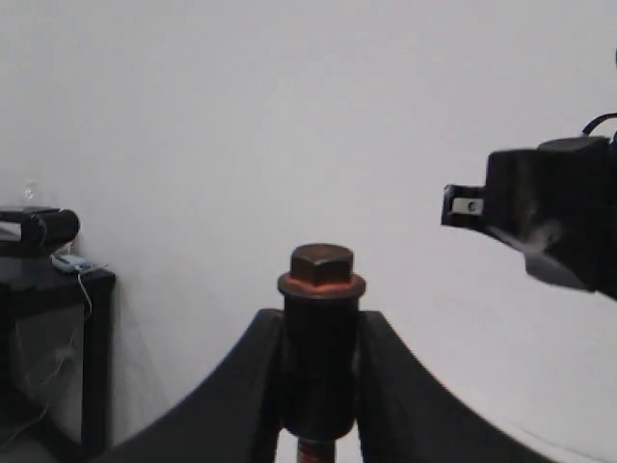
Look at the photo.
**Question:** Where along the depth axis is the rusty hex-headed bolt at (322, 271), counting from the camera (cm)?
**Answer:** Roughly 10.2 centimeters from the viewpoint.

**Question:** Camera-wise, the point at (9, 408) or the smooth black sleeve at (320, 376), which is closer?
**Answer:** The smooth black sleeve at (320, 376) is nearer the lens.

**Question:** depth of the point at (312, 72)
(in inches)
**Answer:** Estimated at 30.8 inches.

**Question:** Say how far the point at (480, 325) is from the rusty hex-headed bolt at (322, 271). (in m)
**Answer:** That's roughly 0.673 meters.

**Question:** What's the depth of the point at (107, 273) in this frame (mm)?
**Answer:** Maybe 1254 millimeters.

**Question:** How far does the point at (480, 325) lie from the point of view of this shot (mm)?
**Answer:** The depth is 707 millimeters.

